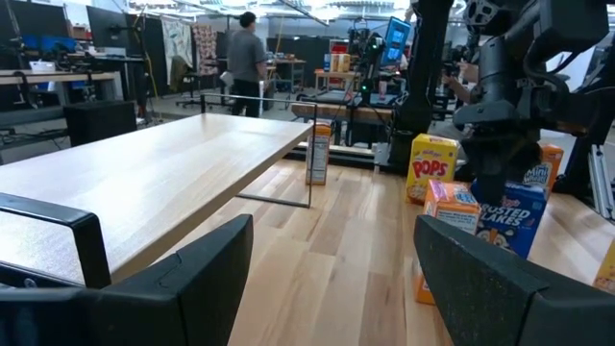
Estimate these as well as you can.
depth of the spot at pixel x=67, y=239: 0.166 metres
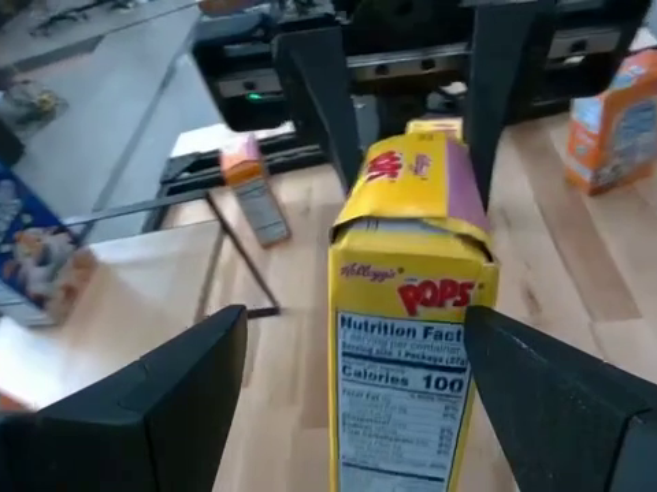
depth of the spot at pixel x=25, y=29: 5.293 metres
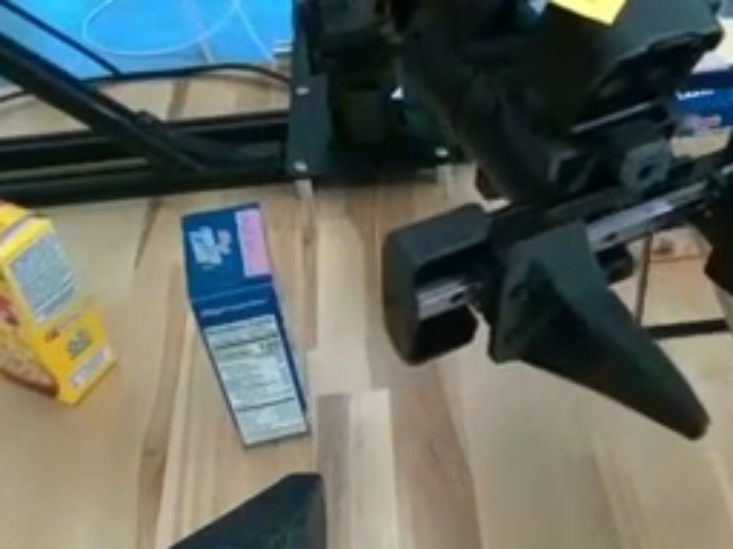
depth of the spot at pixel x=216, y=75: 0.870 metres
